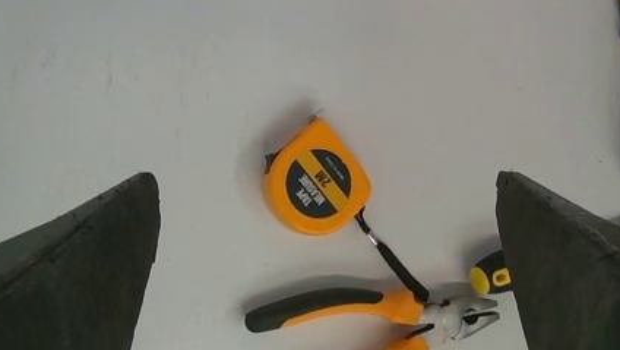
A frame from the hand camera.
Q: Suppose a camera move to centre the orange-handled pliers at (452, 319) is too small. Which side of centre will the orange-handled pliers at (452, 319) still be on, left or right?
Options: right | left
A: right
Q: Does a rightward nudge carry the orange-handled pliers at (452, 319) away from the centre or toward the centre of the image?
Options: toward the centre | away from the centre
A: away from the centre
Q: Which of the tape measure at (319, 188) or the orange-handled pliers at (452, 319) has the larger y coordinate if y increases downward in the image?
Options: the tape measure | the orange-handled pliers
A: the orange-handled pliers
